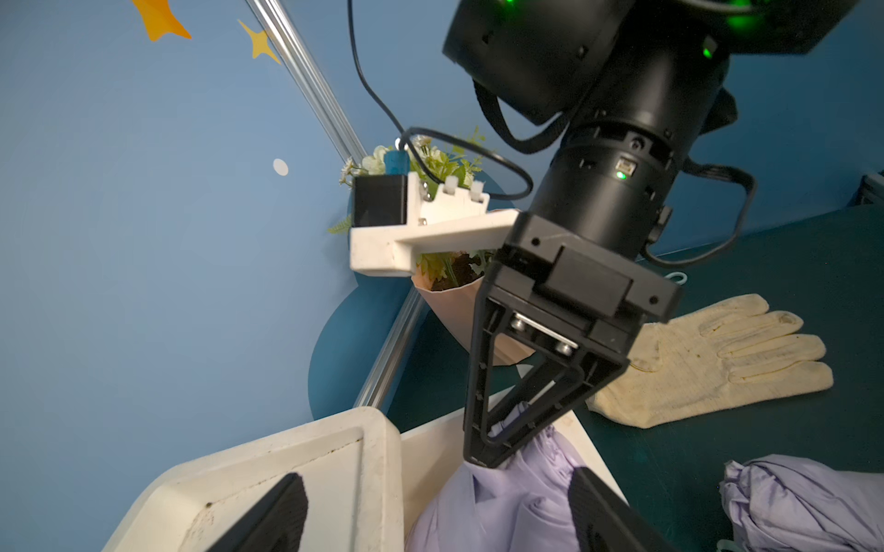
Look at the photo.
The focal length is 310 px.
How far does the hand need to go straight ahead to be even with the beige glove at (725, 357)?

Approx. 23.3 centimeters

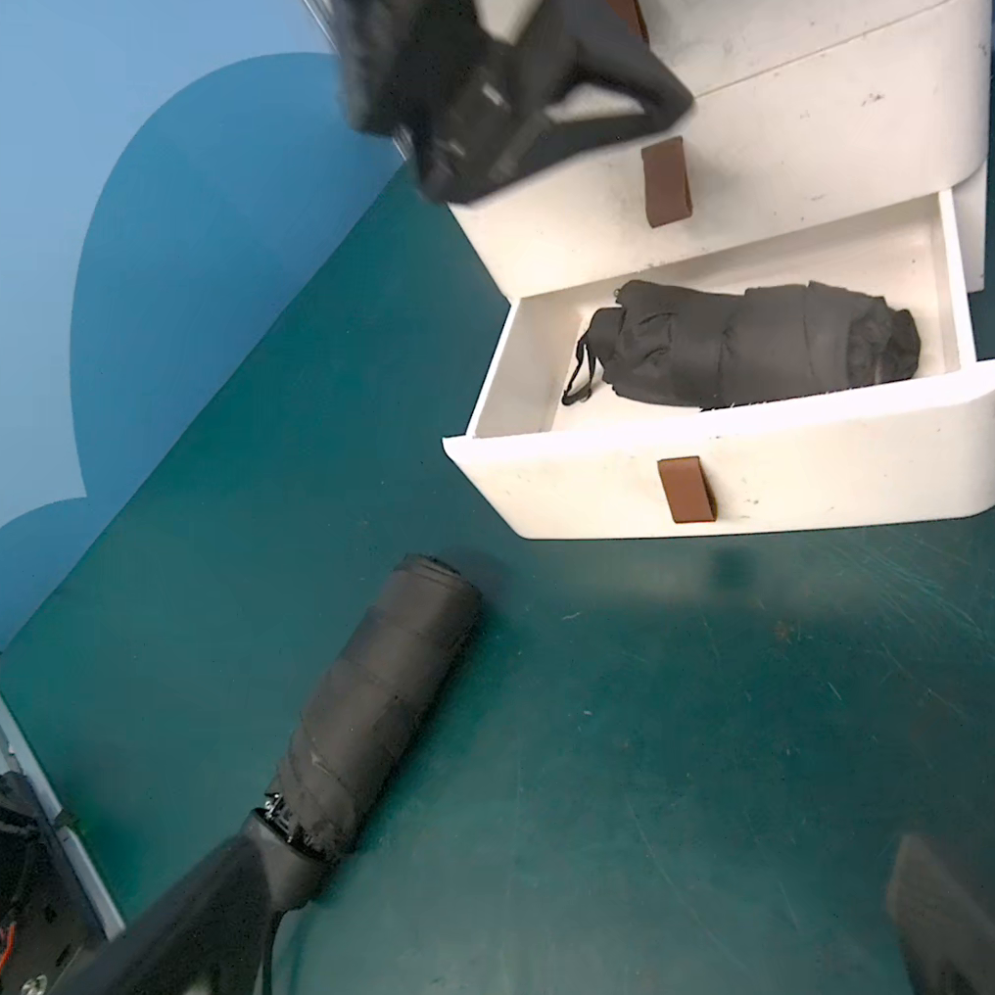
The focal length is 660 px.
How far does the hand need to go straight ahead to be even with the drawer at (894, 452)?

Approx. 20.2 centimeters

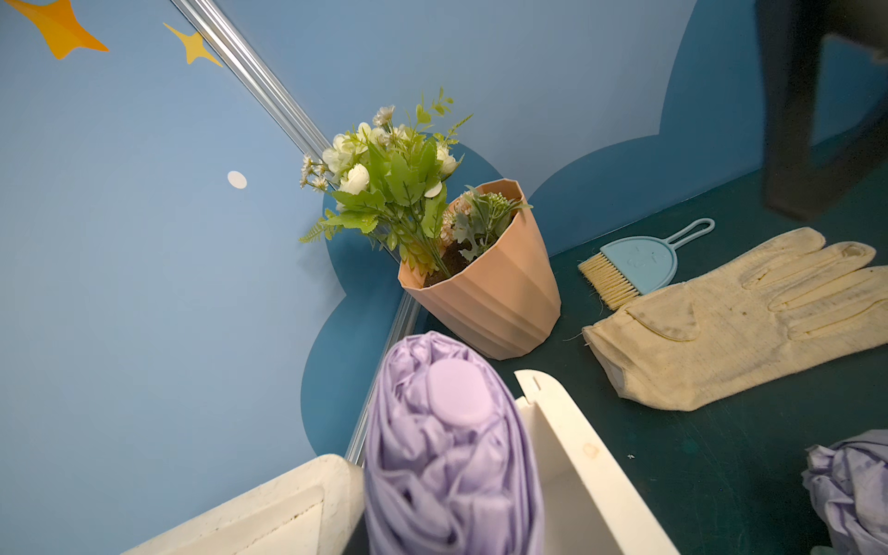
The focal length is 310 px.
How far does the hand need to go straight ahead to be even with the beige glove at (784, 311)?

Approx. 19.9 centimeters

